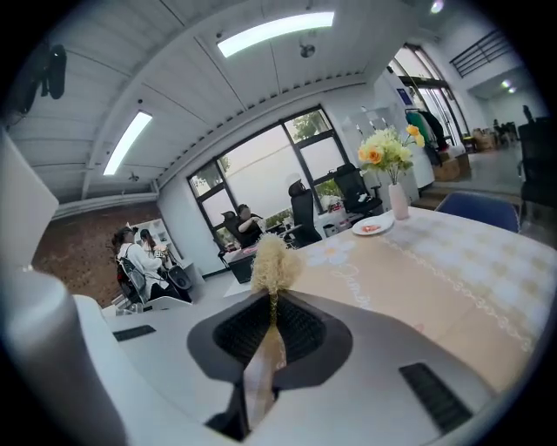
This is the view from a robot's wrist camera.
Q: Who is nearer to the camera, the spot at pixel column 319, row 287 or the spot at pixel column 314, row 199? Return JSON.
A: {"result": "spot at pixel column 319, row 287"}
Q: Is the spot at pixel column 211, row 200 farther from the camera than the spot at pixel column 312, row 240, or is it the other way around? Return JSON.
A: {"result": "spot at pixel column 211, row 200"}
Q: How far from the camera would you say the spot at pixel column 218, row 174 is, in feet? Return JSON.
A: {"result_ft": 9.2}
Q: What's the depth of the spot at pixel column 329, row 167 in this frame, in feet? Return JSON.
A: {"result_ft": 8.0}
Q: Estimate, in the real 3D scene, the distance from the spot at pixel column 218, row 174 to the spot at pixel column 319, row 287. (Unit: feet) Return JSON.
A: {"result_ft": 10.3}
